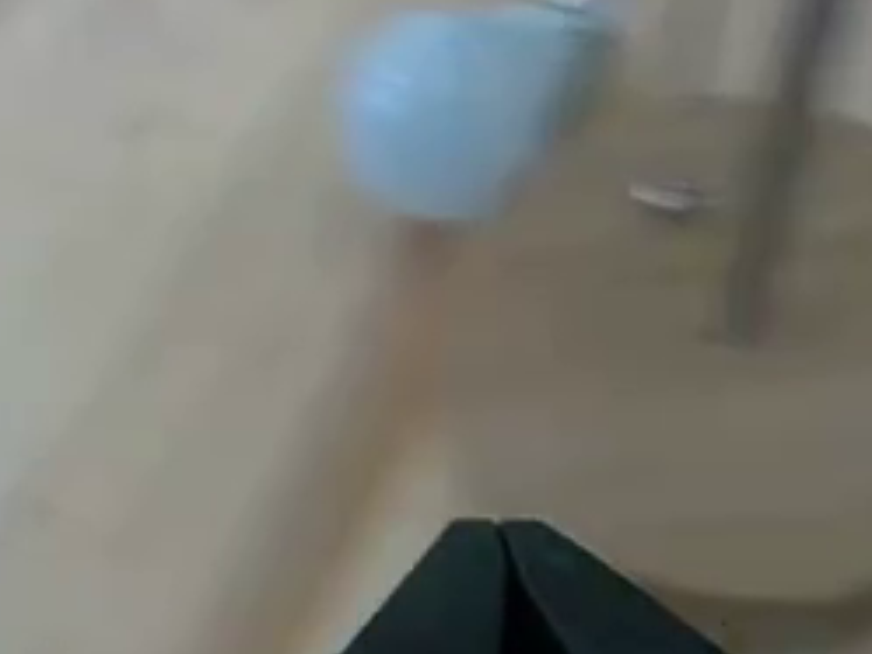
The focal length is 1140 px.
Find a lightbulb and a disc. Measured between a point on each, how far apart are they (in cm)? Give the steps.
Lightbulb: pixel (457, 99), depth ≈ 29.4 cm
Disc: pixel (772, 379), depth ≈ 25.9 cm
Offset in the image plane ≈ 10.1 cm
Depth offset = 29.4 - 25.9 = 3.5 cm
Distance = sqrt(offset in the image plane^2 + depth offset^2) = sqrt(10.1^2 + 3.5^2) = 10.7 cm
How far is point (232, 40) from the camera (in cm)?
38.5
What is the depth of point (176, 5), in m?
0.398
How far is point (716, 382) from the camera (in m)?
0.260
